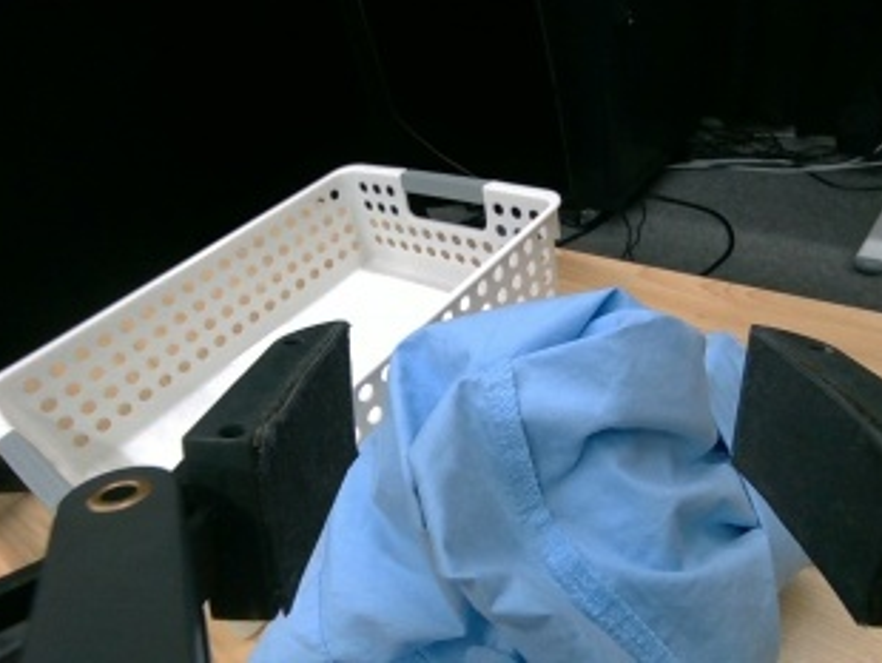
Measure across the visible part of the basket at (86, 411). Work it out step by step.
True size: about 29.8 cm
Opposite edges: (36, 491), (536, 190)
Size in the image = sqrt((536 - 36)^2 + (491 - 190)^2) = 584 px
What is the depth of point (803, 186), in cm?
168.8
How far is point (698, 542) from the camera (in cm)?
19.6
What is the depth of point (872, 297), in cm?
129.4
